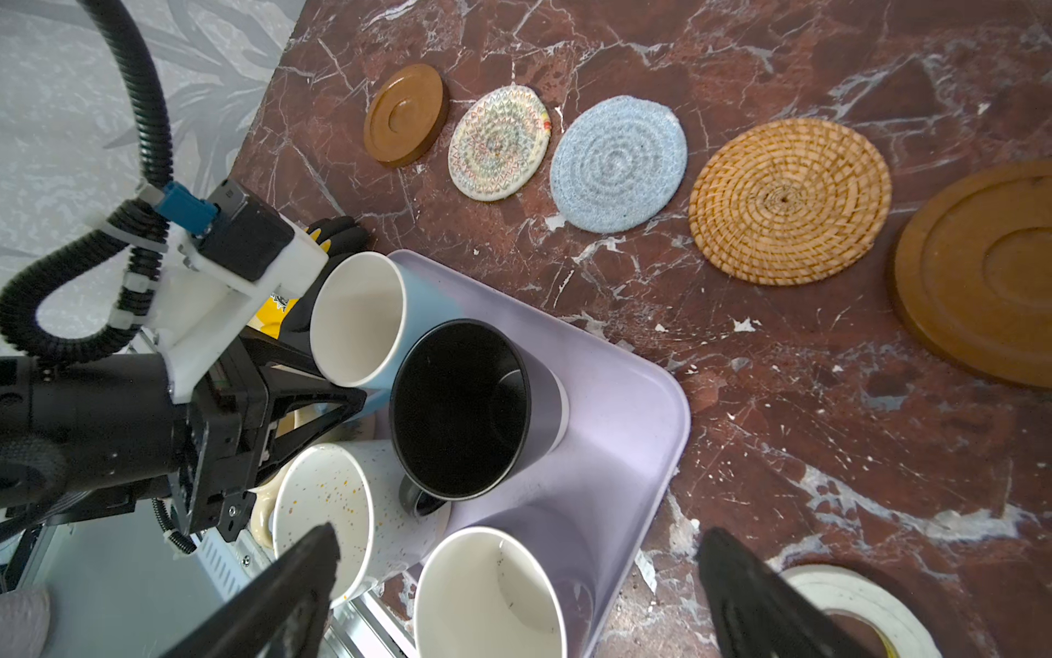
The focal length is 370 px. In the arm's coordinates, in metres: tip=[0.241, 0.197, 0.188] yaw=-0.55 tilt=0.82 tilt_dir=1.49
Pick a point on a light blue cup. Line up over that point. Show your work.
Light blue cup: at (359, 318)
Where the gripper would land: (623, 472)
Error right in the picture: about -0.169 m
Error up in the picture: about 0.102 m
Picture right, in the arm's axes = (cos(yaw), sin(yaw)) = (cos(-0.55), sin(-0.55)) = (0.853, -0.523)
Picture up, in the arm's axes = (-sin(yaw), cos(yaw)) = (0.523, 0.853)
Move = error right * picture right + error up * picture up = -0.169 * (0.853, -0.523) + 0.102 * (0.523, 0.853) = (-0.091, 0.175) m
New position = tip + move = (0.241, 0.197) + (-0.091, 0.175) = (0.150, 0.372) m
Distance to move = sqrt((-0.091)^2 + 0.175^2) = 0.197 m
Lined up before moving (within 0.02 m)? 0.197 >= 0.02, so no
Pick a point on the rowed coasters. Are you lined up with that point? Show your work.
Rowed coasters: at (618, 165)
Where the gripper would land: (623, 472)
Error right in the picture: about 0.013 m
Error up in the picture: about 0.213 m
Picture right, in the arm's axes = (cos(yaw), sin(yaw)) = (cos(-0.55), sin(-0.55)) = (0.853, -0.523)
Picture up, in the arm's axes = (-sin(yaw), cos(yaw)) = (0.523, 0.853)
Move = error right * picture right + error up * picture up = 0.013 * (0.853, -0.523) + 0.213 * (0.523, 0.853) = (0.122, 0.175) m
New position = tip + move = (0.241, 0.197) + (0.122, 0.175) = (0.363, 0.372) m
Distance to move = sqrt(0.122^2 + 0.175^2) = 0.213 m
Lined up (within 0.02 m)? 0.213 >= 0.02, so no
